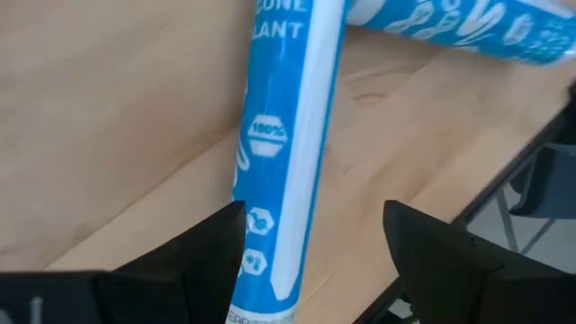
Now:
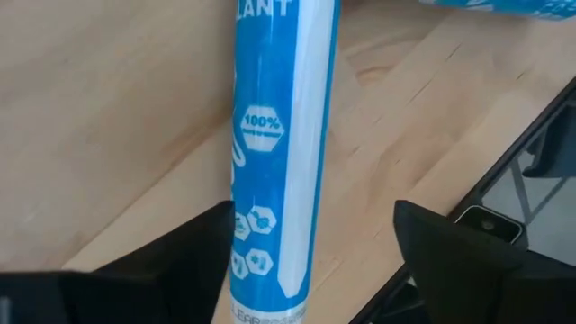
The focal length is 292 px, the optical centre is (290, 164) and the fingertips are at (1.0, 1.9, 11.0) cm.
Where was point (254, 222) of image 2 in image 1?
[253, 222]
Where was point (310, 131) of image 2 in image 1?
[312, 140]
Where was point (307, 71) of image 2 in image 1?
[311, 88]
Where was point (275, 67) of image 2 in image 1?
[284, 82]
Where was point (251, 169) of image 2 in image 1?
[254, 173]
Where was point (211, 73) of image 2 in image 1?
[223, 85]
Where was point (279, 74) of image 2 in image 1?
[286, 88]
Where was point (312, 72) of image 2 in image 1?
[316, 89]
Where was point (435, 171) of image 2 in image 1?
[422, 195]
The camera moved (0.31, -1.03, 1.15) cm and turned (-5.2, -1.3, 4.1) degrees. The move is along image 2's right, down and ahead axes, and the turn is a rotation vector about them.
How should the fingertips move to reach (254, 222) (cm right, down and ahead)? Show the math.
Same point in image 1: (253, 222)
Lens distortion: small
Without the rotation = (253, 222) rotated by (5.2, 1.3, -4.1) degrees = (263, 197)
Parallax in y = 197 - 222 = -25 px
Pixels from centre = 197 - 164 = 33 px
Depth = (focal length · move down - pixels from centre · move ahead) / parallax = (292 · (-1.03) - 33 · 1.15) / (-25) = (-300.76 - 37.95) / (-25) = -338.71 / (-25) = 13.5 cm
Right of the camera = (x - centre x) · depth / focal length = (254 - 290) · 13.5 / 292 = -1.7 cm
Down from the camera = (y - centre y) · depth / focal length = (222 - 164) · 13.5 / 292 = 2.7 cm
Offset = (right, down, depth) - fingertips = (-1.7, 2.7, 13.5) - (1.0, 1.9, 11.0) = (-2.7, 0.8, 2.5) cm
Between the fingers? no
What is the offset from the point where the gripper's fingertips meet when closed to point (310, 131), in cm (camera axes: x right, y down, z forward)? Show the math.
Same point in image 1: (312, 140)
Lens distortion: small
Without the rotation = (312, 140) rotated by (5.2, 1.3, -4.1) degrees = (316, 111)
Parallax in y = 111 - 131 = -20 px
Pixels from centre = 111 - 164 = -53 px
Depth = (focal length · move down - pixels from centre · move ahead) / parallax = (292 · (-1.03) - (-53) · 1.15) / (-20) = (-300.76 - (-60.95)) / (-20) = -239.81 / (-20) = 12.0 cm
Right of the camera = (x - centre x) · depth / focal length = (310 - 290) · 12.0 / 292 = 0.8 cm
Down from the camera = (y - centre y) · depth / focal length = (131 - 164) · 12.0 / 292 = -1.4 cm
Offset = (right, down, depth) - fingertips = (0.8, -1.4, 12.0) - (1.0, 1.9, 11.0) = (-0.2, -3.3, 1.0) cm
Between the fingers? no
